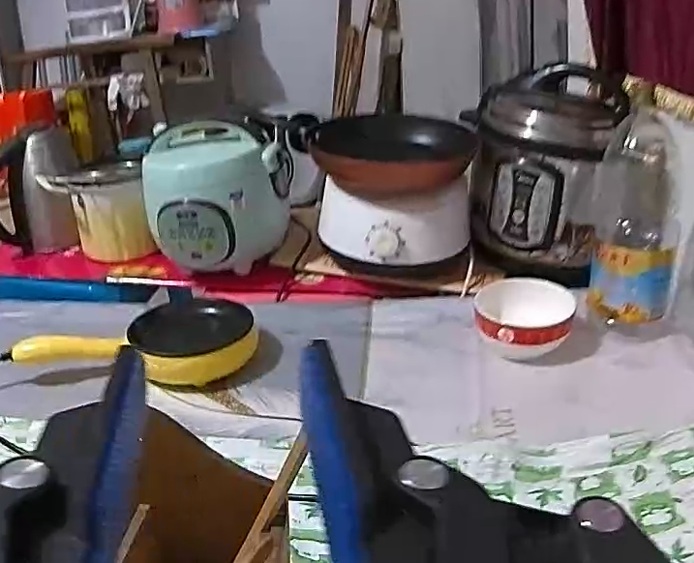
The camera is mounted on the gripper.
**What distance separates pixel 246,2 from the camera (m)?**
~2.111 metres

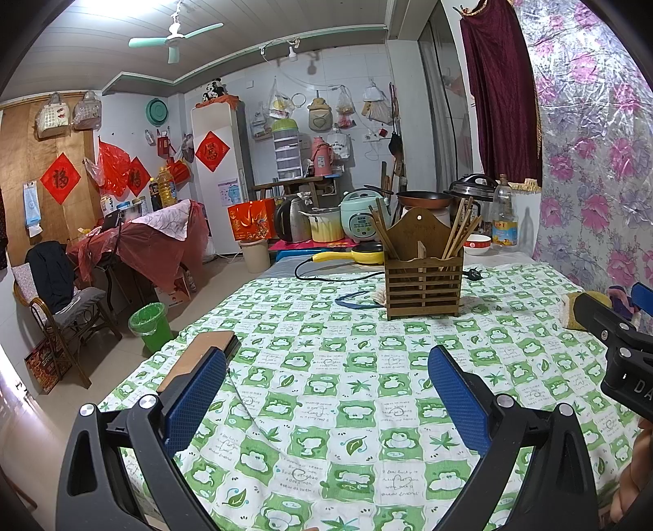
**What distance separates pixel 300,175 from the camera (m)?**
~2.174 metres

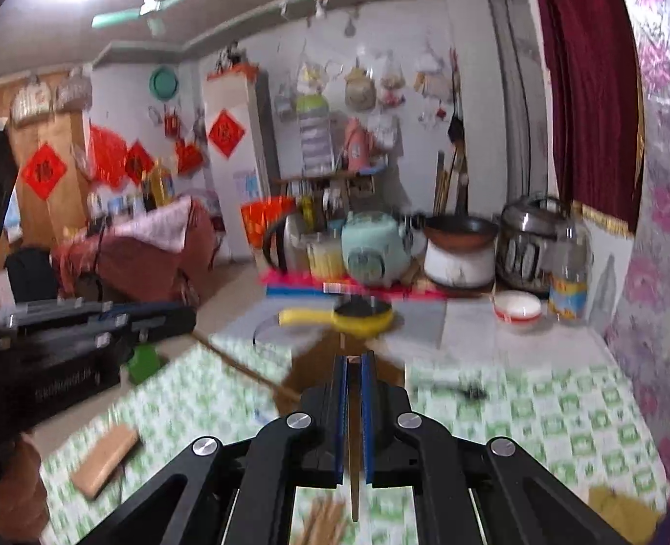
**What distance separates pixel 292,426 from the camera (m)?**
~0.077 metres

